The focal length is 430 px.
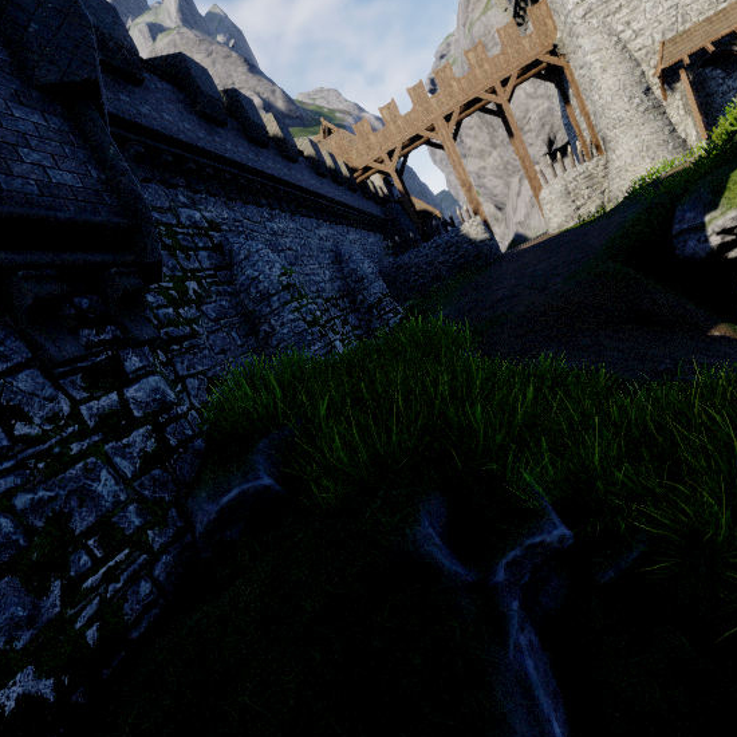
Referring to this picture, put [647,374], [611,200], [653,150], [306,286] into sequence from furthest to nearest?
[611,200], [653,150], [306,286], [647,374]

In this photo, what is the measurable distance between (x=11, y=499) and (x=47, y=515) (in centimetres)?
29

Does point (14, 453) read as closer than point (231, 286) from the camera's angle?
Yes

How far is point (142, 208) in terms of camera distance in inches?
209

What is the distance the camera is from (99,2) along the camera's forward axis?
10.9 meters

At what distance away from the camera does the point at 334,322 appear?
1865 cm

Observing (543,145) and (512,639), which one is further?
(543,145)

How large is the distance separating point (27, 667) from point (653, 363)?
1007 centimetres

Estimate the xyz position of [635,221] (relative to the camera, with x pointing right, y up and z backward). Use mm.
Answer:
(9386, 5136, -14709)

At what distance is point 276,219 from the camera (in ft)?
58.0

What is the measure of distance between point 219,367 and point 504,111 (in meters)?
28.3

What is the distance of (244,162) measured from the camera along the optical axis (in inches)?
626

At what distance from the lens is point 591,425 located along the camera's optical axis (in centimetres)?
453

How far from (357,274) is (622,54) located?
17.7 meters

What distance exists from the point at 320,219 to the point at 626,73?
17491mm

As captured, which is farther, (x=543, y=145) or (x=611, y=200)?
(x=543, y=145)

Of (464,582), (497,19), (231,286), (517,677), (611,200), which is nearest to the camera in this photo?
(517,677)

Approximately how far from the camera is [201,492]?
14.6ft

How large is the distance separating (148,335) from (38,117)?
95.3 inches

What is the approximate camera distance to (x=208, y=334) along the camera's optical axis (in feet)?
35.8

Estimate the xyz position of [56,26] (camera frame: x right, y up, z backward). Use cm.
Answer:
(-337, 372, -493)

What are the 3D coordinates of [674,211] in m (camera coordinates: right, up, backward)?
(10.06, 5.16, -13.71)

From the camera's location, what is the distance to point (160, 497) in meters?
4.60
